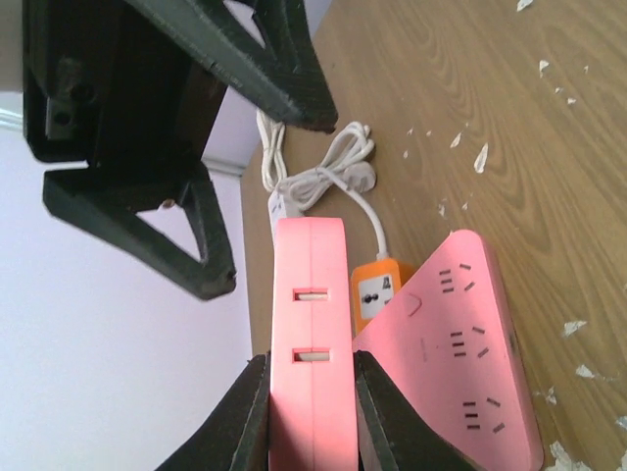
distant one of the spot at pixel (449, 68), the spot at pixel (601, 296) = spot at pixel (449, 68)
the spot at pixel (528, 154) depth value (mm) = 262
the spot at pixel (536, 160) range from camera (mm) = 257
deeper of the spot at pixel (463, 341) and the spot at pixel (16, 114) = spot at pixel (16, 114)
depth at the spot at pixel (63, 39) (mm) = 112
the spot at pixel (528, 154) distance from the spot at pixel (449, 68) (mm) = 126
